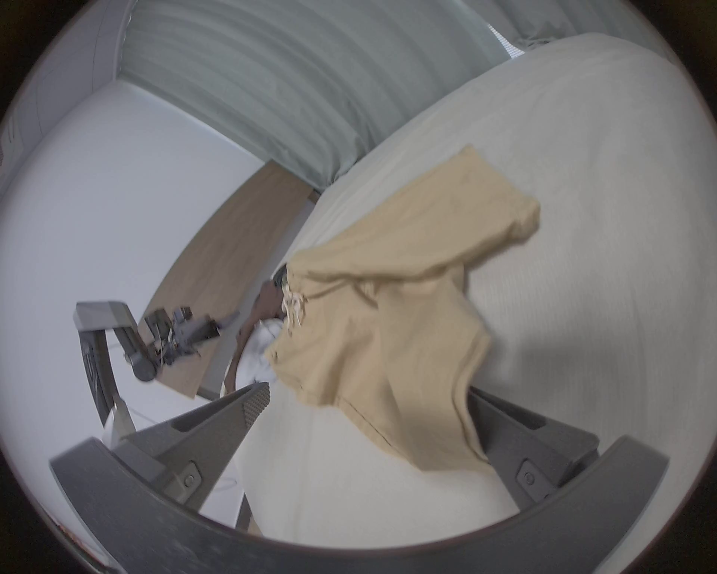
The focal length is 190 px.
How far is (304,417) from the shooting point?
221 mm

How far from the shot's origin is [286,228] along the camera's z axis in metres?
1.143

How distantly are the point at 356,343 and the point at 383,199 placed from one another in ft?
1.044

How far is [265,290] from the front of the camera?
1.917ft

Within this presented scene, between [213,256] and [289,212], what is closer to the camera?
[213,256]

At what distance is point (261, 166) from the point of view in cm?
119.3

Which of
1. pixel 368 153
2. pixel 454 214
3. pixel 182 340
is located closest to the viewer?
pixel 454 214

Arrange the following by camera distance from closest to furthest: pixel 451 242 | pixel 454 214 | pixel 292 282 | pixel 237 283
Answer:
pixel 451 242
pixel 454 214
pixel 292 282
pixel 237 283

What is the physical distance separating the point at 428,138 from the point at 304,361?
584 millimetres

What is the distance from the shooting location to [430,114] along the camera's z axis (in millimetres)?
567

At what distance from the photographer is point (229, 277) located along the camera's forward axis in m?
0.883

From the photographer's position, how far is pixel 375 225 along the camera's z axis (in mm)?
338

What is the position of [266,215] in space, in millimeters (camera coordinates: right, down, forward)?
(-563, -440, 1077)

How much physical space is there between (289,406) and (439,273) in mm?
281

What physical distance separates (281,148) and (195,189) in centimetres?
63.1

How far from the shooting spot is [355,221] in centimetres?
45.6

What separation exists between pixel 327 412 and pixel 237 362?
1.314 ft

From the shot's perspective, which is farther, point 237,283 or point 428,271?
point 237,283

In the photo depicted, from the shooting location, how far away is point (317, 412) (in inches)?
8.28

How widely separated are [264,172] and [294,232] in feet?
1.594

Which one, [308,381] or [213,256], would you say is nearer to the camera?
[308,381]

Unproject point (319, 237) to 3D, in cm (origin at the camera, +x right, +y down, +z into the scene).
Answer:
(-12.9, -16.9, 63.4)

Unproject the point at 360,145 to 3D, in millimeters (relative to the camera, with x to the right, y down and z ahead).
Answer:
(17, -838, 988)
